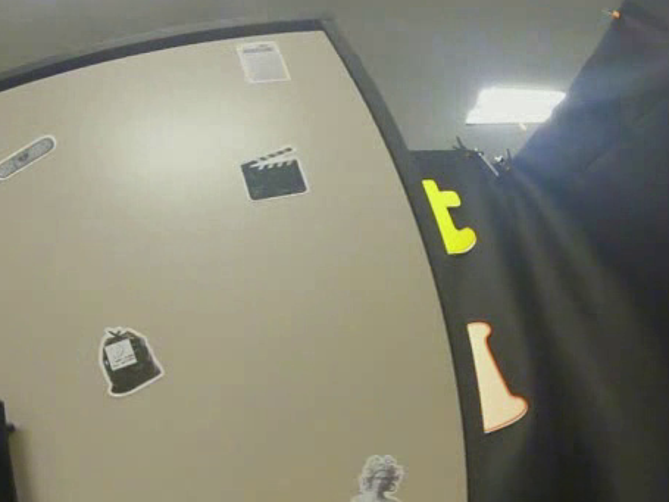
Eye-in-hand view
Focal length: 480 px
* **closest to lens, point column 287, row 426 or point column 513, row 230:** Point column 287, row 426.
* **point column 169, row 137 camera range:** 35.9 cm.
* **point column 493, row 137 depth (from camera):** 296.5 cm.
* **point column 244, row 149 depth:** 36.1 cm.
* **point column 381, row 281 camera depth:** 33.4 cm.
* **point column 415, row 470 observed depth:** 29.2 cm.
